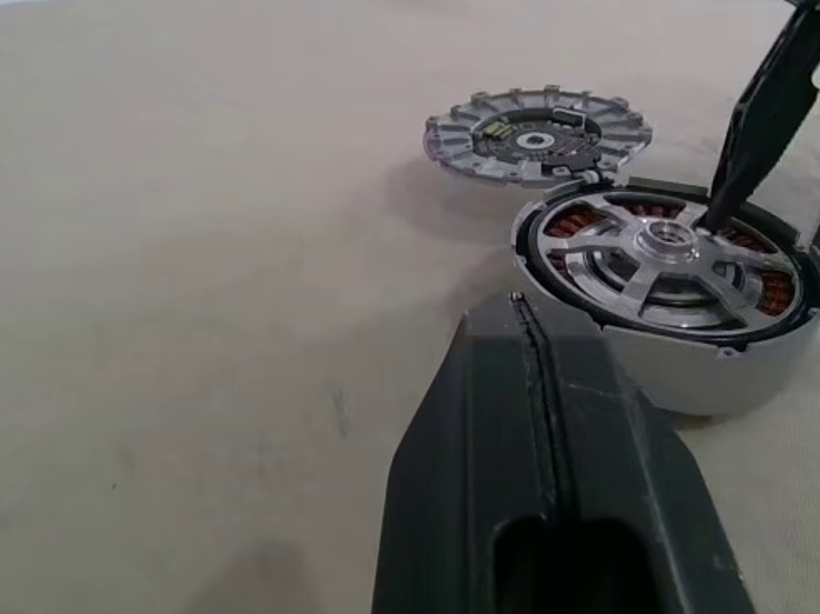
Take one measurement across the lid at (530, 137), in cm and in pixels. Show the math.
Actual size ~ 10.1 cm
Edge pixels: (424, 148), (647, 126)
Apparent size = sqrt((647 - 424)**2 + (148 - 126)**2) = 224 px
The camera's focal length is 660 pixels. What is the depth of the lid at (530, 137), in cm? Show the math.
Distance from the camera = focal length * actual size / apparent size = 660 * 10.1 / 224 = 29.8 cm
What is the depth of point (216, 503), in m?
0.16
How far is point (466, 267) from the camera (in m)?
0.25
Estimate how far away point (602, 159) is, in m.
0.27
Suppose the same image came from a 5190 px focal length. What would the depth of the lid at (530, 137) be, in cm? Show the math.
Distance from the camera = focal length * actual size / apparent size = 5190 * 10.1 / 224 = 234.0 cm
